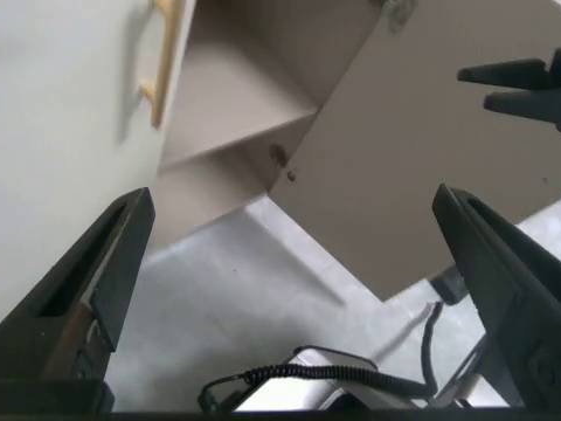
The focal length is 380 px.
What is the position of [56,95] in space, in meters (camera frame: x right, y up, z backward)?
(-0.175, 0.090, -0.288)

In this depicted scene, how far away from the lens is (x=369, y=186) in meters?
0.784

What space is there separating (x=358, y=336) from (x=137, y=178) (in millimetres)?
760

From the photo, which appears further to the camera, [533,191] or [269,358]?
[269,358]

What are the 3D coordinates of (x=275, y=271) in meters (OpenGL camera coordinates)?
(-0.013, -0.163, -1.002)

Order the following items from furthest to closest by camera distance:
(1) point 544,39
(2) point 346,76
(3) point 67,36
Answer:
(2) point 346,76, (1) point 544,39, (3) point 67,36

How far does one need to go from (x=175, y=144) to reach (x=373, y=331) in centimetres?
76.6

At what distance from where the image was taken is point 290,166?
0.886m

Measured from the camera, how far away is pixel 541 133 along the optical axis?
561 millimetres

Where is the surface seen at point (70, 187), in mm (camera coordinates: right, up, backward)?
(-227, 25, -399)

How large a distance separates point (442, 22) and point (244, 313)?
716mm

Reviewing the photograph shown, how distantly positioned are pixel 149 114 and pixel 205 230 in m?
0.585

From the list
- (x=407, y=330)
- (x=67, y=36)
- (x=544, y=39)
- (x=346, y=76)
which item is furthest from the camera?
(x=407, y=330)

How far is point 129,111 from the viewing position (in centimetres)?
37.8

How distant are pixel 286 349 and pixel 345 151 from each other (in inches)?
19.18

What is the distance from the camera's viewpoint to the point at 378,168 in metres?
0.751

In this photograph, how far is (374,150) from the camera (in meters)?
0.736

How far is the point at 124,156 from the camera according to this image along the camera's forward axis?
1.416ft

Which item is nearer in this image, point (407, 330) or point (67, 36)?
point (67, 36)

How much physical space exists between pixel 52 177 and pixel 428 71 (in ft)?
1.828

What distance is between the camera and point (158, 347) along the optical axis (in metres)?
0.795

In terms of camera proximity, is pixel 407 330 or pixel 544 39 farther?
pixel 407 330

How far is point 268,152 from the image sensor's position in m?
0.923
